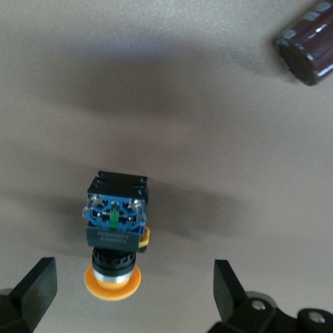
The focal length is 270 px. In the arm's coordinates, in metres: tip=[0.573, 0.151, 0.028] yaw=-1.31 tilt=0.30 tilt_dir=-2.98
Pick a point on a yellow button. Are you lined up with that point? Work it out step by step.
Yellow button: at (114, 232)
Going straight down, the gripper lands at: (138, 251)
Error right in the image ≈ -0.013 m
Error up in the image ≈ 0.021 m
Image right, in the arm's axes = (cos(yaw), sin(yaw)) = (cos(-1.31), sin(-1.31)) = (0.258, -0.966)
Image up, in the arm's axes = (-sin(yaw), cos(yaw)) = (0.966, 0.258)
Move = error right · image right + error up · image up = -0.013 · (0.258, -0.966) + 0.021 · (0.966, 0.258) = (0.017, 0.018) m
New position = tip + move = (0.573, 0.151) + (0.017, 0.018) = (0.590, 0.169) m
Distance to move = √(0.017² + 0.018²) = 0.025 m
Lined up (within 0.02 m)? 0.025 ≥ 0.02, so no
